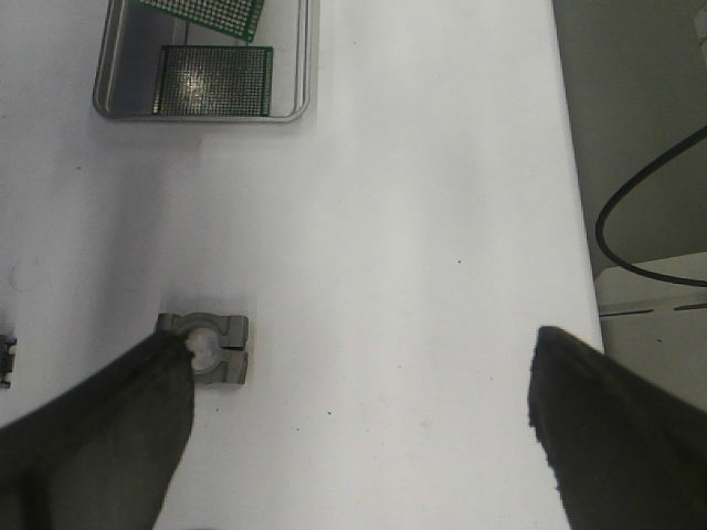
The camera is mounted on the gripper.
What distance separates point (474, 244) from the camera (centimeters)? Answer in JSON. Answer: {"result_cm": 34.6}
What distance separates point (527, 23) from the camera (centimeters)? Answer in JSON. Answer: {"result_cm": 39.6}
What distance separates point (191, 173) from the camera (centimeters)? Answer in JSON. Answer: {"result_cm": 36.0}
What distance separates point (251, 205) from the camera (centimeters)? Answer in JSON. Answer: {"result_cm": 35.4}
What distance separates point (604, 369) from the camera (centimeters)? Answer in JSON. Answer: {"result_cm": 8.8}
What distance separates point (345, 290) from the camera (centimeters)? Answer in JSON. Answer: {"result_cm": 33.7}
